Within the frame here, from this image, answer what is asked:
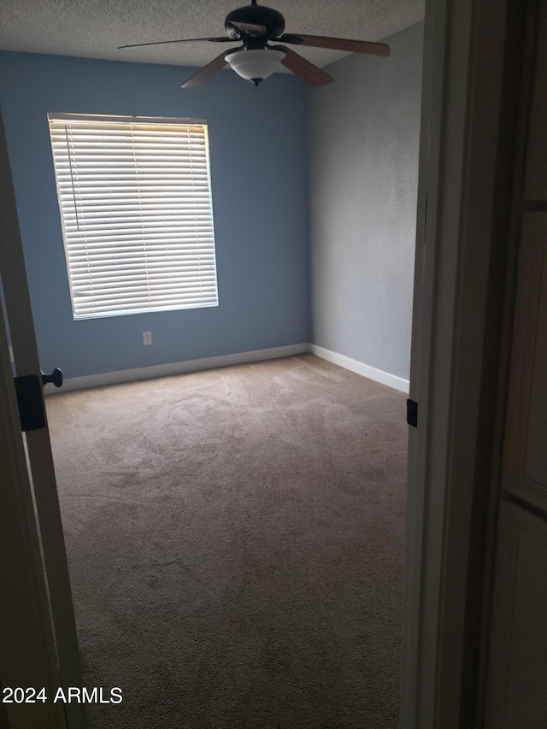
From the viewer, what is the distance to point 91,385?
4590 mm

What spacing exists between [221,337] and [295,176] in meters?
1.69

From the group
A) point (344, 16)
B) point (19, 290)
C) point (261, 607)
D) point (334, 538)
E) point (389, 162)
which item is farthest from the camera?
point (389, 162)

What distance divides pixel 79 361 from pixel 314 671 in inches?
139

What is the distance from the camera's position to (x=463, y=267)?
97cm

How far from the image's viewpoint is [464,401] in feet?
3.35

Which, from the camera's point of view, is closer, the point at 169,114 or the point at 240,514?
the point at 240,514

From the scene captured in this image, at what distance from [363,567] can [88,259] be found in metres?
3.42

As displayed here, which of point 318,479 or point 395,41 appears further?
point 395,41

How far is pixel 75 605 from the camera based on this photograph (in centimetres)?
195

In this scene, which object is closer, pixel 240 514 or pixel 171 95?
pixel 240 514

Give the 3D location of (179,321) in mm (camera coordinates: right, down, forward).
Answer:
(-860, -393, 4832)

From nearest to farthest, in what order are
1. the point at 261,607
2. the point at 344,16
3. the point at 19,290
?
the point at 19,290 < the point at 261,607 < the point at 344,16

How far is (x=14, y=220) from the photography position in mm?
1032

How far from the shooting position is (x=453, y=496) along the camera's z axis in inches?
42.1

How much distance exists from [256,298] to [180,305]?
2.45 feet

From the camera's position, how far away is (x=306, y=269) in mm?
5301

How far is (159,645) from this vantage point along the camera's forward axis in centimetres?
175

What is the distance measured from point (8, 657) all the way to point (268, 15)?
8.29 feet

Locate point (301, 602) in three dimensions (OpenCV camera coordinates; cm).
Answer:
(10, 87, 193)

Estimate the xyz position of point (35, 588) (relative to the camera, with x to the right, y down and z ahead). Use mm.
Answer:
(-453, 427, 1002)

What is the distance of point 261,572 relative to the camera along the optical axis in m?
2.11

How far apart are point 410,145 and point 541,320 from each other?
10.6ft
